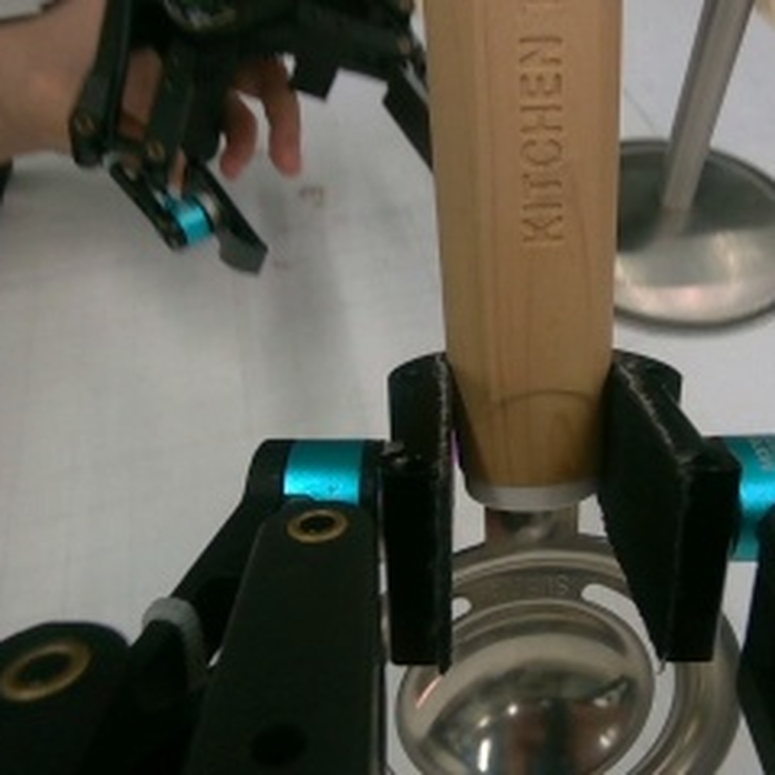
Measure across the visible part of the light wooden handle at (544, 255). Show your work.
Physical size ~ 2.2 cm
Opposite edges: (440, 255), (615, 255)
Size in the image = 615 - 440 = 175 px
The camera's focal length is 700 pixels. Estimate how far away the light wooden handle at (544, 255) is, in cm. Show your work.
Distance = focal length * physical size / size in the image = 700 * 2.2 / 175 = 8.8 cm
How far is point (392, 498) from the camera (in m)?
0.07
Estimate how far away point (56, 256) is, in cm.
35.7
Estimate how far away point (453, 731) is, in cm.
9.7
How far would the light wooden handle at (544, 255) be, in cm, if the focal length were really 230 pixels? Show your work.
Distance = focal length * physical size / size in the image = 230 * 2.2 / 175 = 2.9 cm
